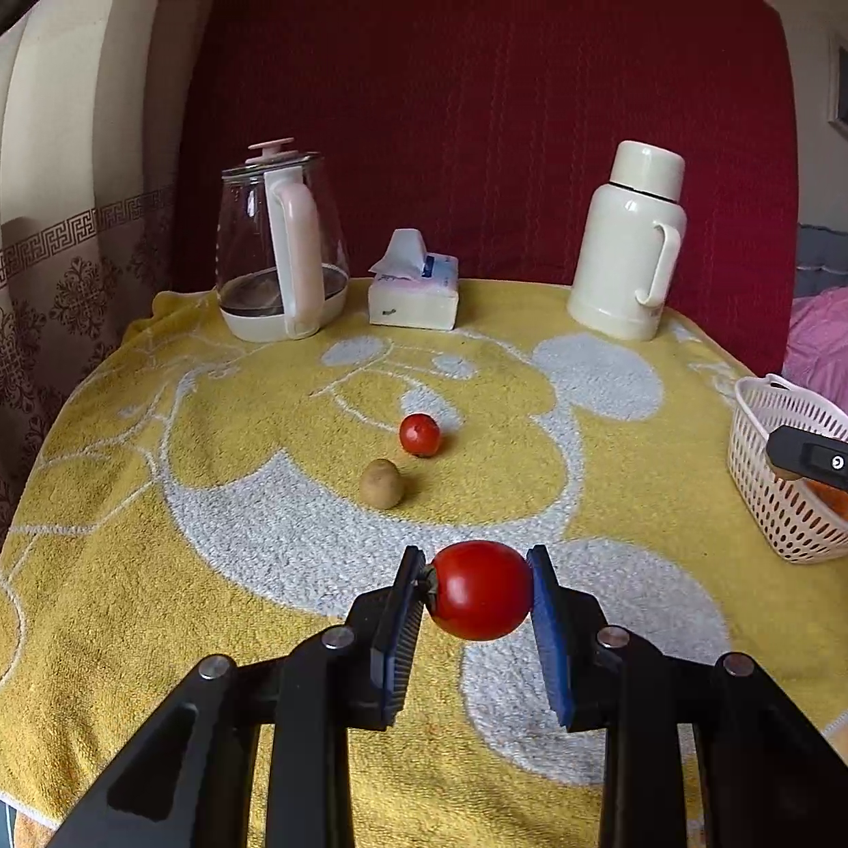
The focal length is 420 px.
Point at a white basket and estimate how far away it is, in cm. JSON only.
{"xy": [795, 522], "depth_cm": 20.7}
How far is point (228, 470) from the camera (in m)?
0.25
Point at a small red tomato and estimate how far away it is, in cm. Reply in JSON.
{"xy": [485, 584], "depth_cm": 10.5}
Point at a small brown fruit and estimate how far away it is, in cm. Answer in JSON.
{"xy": [378, 485], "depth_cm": 23.3}
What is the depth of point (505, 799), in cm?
12.6
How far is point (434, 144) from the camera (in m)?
0.76
